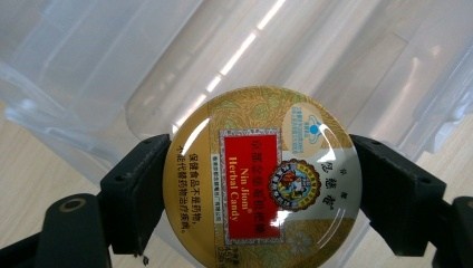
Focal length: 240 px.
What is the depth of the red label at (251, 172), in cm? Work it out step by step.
Actual size ≈ 3.3 cm
Opposite edges: (250, 136), (253, 238)
Size in pixels = √((253 − 250)² + (238 − 136)²) = 102 px
Distance = focal length × actual size ÷ size in pixels = 240 × 3.3 ÷ 102 = 7.8 cm
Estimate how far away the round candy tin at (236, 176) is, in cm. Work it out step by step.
Actual size ≈ 6.5 cm
Opposite edges: (164, 176), (360, 176)
Size in pixels = 360 − 164 = 196 px
Distance = focal length × actual size ÷ size in pixels = 240 × 6.5 ÷ 196 = 8.0 cm
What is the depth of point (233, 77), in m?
0.220
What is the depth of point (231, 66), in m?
0.221
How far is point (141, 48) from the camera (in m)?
0.226
